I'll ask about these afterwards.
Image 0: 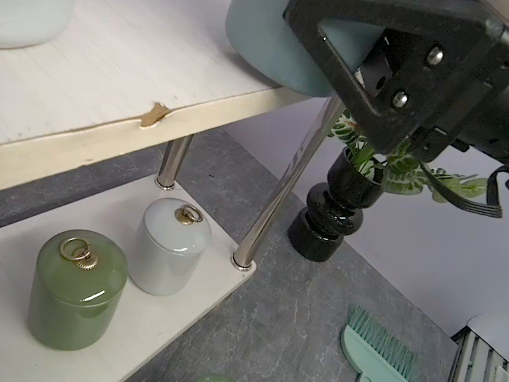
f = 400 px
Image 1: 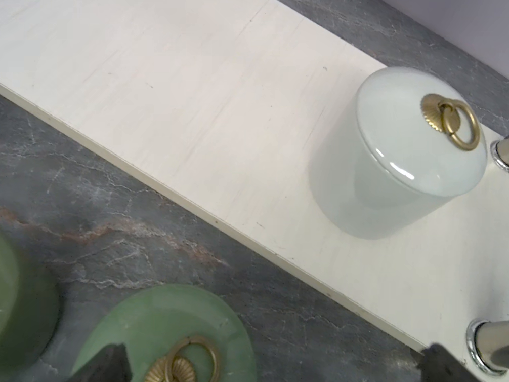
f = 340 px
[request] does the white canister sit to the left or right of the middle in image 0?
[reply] left
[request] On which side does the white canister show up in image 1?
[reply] right
